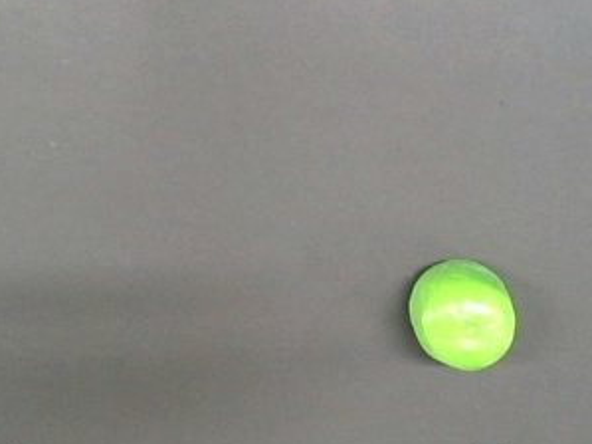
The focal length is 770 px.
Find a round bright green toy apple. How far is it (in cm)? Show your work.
Location: (462, 306)
Edge pixels: (461, 260), (461, 369)
Span in the image = 369 - 260 = 109 px
Actual span ≈ 7.9 cm
Depth = focal length · actual span / span in the image = 770 · 7.9 / 109 = 55.8 cm
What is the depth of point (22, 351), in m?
0.620
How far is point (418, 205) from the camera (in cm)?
58.8
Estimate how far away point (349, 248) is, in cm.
59.6
